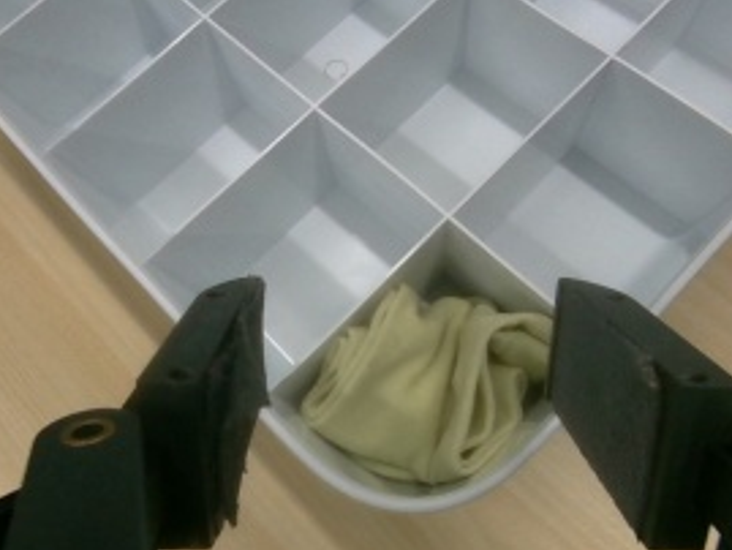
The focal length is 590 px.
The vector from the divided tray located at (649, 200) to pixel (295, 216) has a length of 5.6 in.
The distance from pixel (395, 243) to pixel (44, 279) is 6.2 in.
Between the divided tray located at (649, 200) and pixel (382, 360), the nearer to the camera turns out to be pixel (382, 360).
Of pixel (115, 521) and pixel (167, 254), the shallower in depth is pixel (115, 521).
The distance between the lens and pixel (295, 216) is 9.7 in.
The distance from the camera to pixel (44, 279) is 10.2 in.
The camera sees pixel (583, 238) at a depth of 9.4 in.
